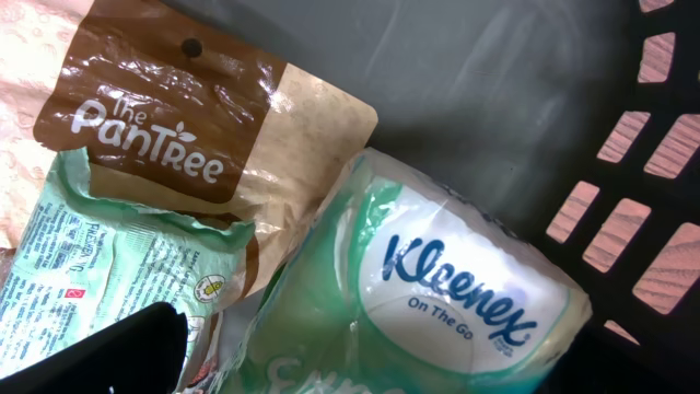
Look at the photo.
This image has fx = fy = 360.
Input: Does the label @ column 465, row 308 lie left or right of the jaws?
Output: right
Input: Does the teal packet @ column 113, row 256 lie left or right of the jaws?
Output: left
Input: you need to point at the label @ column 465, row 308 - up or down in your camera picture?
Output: up
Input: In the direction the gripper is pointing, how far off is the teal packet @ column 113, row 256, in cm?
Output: 3.2 centimetres
